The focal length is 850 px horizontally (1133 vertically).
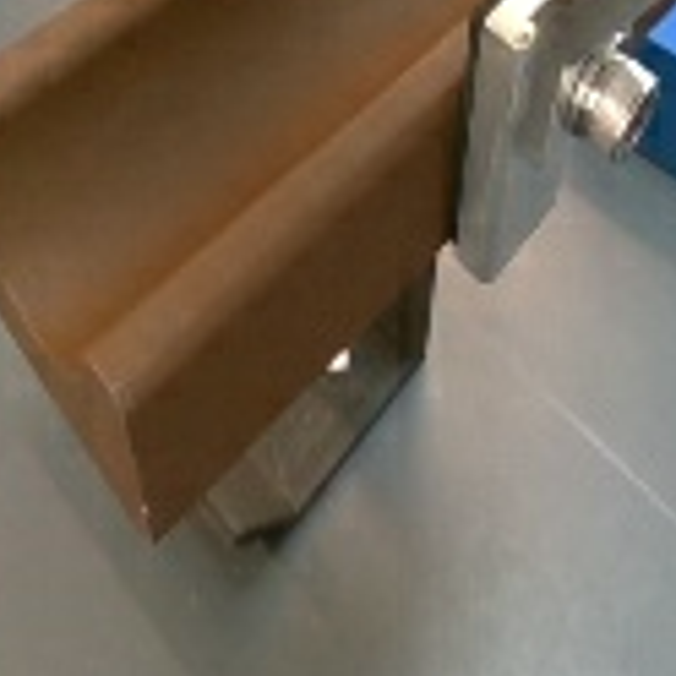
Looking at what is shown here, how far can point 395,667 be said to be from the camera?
30.5 centimetres

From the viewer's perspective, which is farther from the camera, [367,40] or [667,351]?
[667,351]

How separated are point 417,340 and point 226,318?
24.9 centimetres

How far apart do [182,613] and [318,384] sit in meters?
0.083

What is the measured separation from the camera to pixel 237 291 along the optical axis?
0.098 meters

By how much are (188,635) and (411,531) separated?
0.284ft

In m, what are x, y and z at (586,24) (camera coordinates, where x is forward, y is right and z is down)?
(0.106, 0.032, -0.030)

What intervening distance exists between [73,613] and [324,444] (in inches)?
4.04

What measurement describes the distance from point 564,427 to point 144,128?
0.869ft

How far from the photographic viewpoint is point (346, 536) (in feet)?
1.064

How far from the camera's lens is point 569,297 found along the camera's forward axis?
1.208 ft

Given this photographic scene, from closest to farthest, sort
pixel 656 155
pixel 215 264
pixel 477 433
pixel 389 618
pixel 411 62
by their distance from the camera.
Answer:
1. pixel 215 264
2. pixel 411 62
3. pixel 389 618
4. pixel 477 433
5. pixel 656 155

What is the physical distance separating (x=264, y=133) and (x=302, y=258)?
1.6 cm

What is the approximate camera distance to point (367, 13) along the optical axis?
12.3cm

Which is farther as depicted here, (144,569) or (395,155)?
(144,569)

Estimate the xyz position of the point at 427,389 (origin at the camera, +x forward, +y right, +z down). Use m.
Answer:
(0.350, 0.037, 0.015)

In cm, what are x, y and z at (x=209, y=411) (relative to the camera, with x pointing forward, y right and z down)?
(10.4, -1.5, 0.7)

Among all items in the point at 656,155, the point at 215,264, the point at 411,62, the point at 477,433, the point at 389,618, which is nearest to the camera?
the point at 215,264

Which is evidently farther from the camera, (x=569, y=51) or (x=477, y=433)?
(x=477, y=433)

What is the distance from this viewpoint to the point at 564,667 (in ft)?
1.000

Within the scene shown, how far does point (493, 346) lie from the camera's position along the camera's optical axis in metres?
0.358

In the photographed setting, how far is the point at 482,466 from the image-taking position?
0.336 meters

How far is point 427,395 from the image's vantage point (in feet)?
1.144
